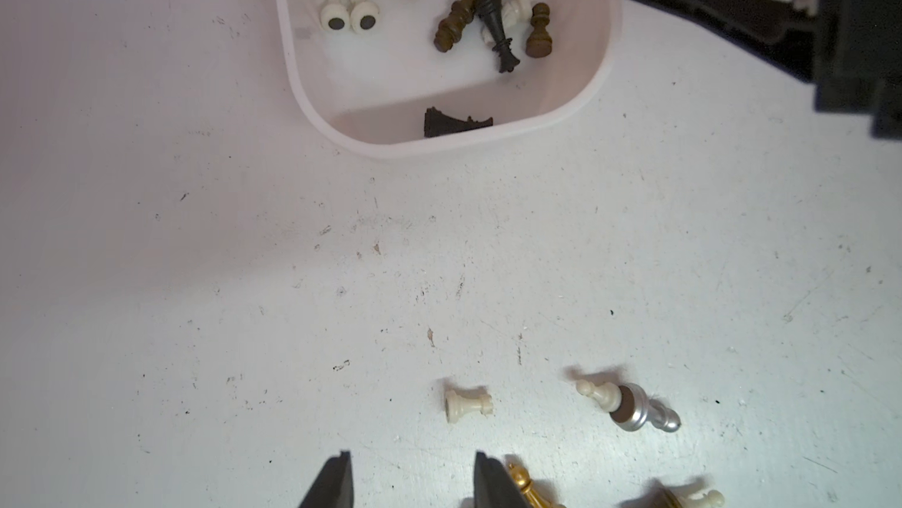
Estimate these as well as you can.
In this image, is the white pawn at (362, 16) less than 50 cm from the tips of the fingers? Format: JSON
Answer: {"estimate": true}
